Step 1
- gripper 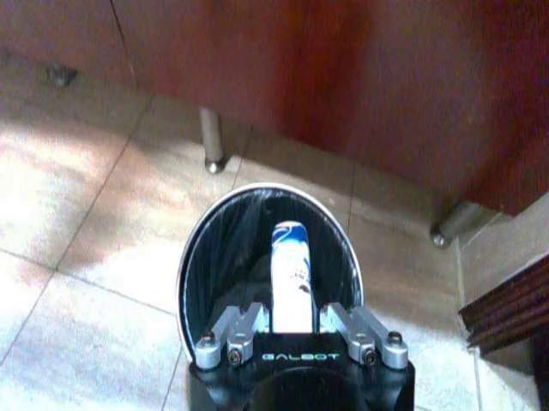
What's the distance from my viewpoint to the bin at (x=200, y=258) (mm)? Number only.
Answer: 402
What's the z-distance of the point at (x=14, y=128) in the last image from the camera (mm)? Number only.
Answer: 776
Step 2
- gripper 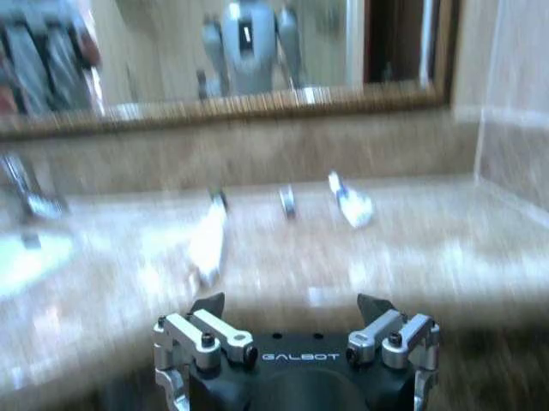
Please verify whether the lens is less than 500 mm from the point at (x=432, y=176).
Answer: no
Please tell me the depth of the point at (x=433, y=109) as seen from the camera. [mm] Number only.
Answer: 669
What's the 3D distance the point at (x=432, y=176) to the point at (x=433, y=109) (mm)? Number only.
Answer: 126
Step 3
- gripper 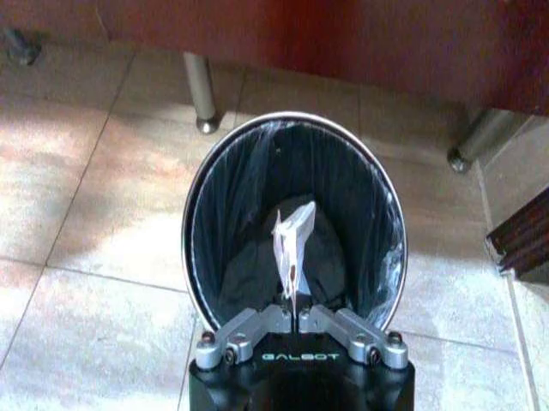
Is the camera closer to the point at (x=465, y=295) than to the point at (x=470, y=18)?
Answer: no
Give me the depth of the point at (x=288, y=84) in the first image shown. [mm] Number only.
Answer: 488
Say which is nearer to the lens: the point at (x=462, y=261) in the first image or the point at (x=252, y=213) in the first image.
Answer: point at (x=252, y=213) in the first image
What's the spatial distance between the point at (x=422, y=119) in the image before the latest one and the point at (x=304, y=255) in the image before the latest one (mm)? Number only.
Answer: 431
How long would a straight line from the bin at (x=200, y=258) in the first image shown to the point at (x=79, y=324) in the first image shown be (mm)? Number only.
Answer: 385
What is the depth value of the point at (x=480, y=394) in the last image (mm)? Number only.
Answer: 509
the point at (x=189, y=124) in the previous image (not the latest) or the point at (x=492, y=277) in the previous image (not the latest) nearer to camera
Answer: point at (x=492, y=277) in the previous image (not the latest)
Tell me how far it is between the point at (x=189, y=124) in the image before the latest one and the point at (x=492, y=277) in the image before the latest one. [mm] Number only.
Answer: 655
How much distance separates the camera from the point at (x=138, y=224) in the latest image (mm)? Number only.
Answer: 616
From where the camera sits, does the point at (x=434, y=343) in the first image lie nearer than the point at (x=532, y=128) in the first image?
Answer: no
